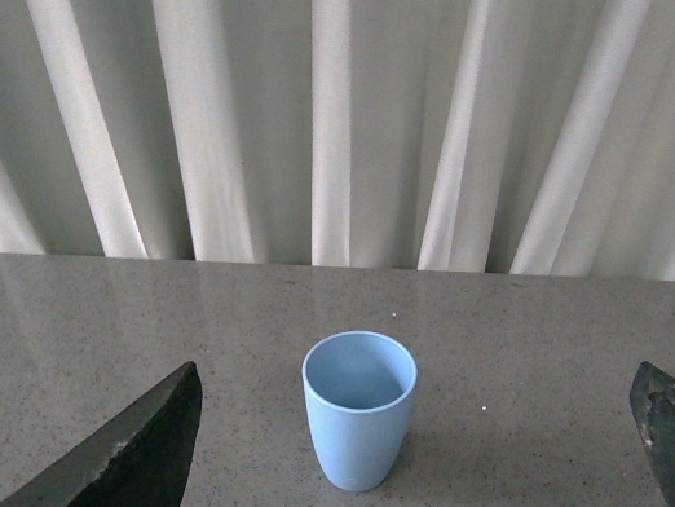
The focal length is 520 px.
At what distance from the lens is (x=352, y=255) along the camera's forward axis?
2.158ft

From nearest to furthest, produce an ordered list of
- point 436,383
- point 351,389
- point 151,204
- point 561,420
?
point 351,389, point 561,420, point 436,383, point 151,204

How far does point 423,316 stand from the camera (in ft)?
1.885

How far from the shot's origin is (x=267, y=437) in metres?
0.428

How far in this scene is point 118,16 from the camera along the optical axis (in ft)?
1.769

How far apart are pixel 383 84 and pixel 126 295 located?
37.9cm

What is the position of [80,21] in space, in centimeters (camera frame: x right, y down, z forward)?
(-24.6, -22.3, 51.3)

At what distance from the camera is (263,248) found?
67.4 centimetres

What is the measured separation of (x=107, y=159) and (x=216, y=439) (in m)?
0.349

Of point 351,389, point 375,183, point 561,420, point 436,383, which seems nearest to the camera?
point 351,389

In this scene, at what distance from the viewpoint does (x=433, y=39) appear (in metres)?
0.523

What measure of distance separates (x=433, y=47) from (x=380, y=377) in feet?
1.115

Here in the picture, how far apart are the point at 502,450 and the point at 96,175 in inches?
20.94

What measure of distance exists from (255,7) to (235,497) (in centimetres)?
44.6

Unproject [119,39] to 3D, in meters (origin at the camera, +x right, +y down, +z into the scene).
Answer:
(-0.224, -0.220, 0.548)

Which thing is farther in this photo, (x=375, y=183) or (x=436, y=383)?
(x=375, y=183)

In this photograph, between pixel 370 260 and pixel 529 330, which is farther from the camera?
pixel 370 260

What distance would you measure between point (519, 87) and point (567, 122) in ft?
0.213

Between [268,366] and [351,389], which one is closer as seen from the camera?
[351,389]

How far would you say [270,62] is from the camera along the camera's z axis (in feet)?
1.816

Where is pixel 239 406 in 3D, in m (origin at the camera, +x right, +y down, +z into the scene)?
(-0.087, 0.137, 0.459)

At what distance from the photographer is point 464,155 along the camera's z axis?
552 mm

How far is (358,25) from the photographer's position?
49.6cm
